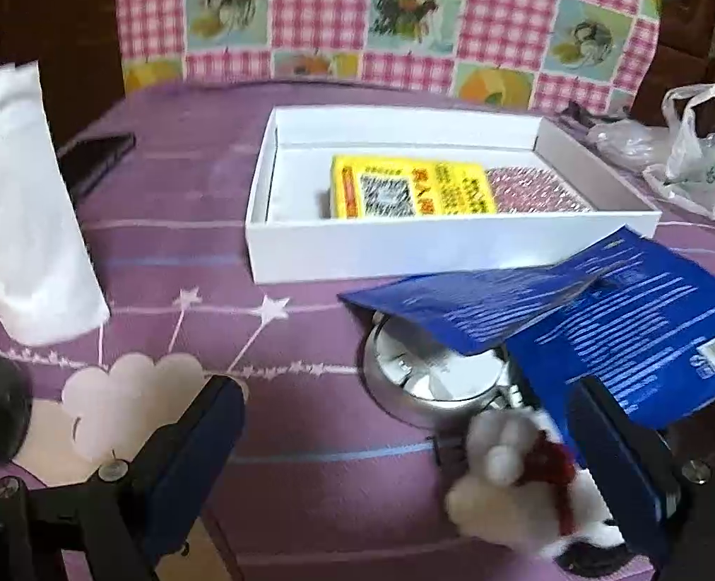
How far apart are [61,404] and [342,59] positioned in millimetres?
514

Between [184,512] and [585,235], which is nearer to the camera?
[184,512]

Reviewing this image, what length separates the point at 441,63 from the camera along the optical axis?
515mm

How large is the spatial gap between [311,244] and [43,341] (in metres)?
0.16

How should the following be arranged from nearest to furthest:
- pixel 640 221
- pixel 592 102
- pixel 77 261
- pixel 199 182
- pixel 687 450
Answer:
1. pixel 687 450
2. pixel 77 261
3. pixel 640 221
4. pixel 199 182
5. pixel 592 102

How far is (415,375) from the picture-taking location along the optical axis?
17.2 cm

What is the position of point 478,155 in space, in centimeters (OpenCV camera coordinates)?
(11.5, -12.9, 38.8)

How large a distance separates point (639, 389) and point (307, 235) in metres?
0.17

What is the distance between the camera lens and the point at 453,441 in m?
0.17

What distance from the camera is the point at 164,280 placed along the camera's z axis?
0.24m

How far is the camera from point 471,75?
0.52 m

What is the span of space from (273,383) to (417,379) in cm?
6.4

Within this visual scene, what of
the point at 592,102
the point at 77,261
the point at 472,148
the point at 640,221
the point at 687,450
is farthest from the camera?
the point at 592,102

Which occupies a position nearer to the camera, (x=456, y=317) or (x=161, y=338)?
(x=456, y=317)

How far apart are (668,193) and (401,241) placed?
29.9cm

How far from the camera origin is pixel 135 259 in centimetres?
25.2

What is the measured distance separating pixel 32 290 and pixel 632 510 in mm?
249

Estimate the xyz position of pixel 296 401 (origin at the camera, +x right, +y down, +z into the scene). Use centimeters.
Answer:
(-2.7, 4.8, 18.1)

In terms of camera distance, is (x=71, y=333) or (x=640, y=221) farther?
(x=640, y=221)

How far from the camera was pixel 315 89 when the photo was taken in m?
0.53

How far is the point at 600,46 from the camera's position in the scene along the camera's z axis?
1.526 feet

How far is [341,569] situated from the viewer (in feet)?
0.41

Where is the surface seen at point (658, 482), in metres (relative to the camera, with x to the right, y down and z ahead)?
(0.053, 0.036, 0.059)
